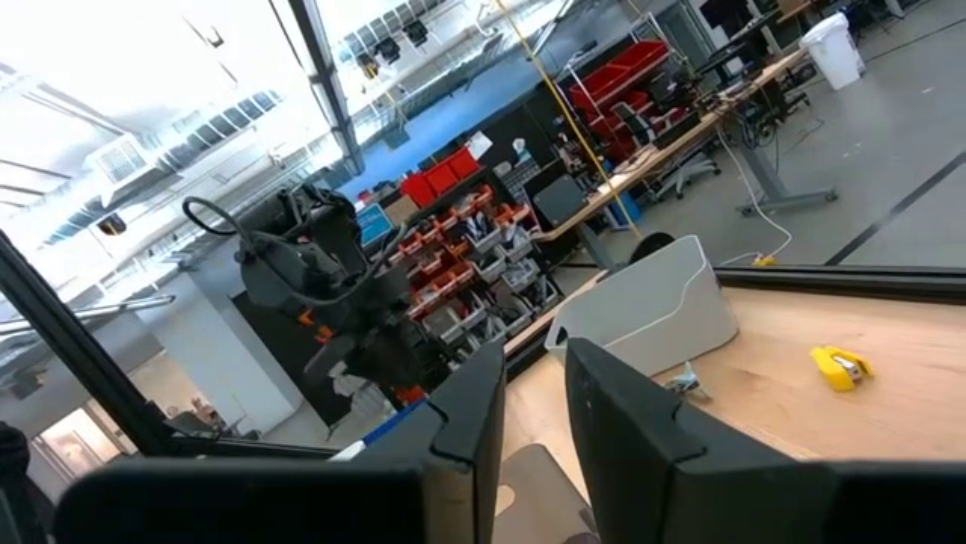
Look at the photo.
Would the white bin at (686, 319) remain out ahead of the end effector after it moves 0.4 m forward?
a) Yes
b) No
b
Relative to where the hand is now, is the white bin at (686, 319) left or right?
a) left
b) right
b
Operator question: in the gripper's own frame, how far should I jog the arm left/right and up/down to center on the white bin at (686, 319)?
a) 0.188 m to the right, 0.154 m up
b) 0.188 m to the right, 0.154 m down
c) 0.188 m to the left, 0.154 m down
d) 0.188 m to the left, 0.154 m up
b
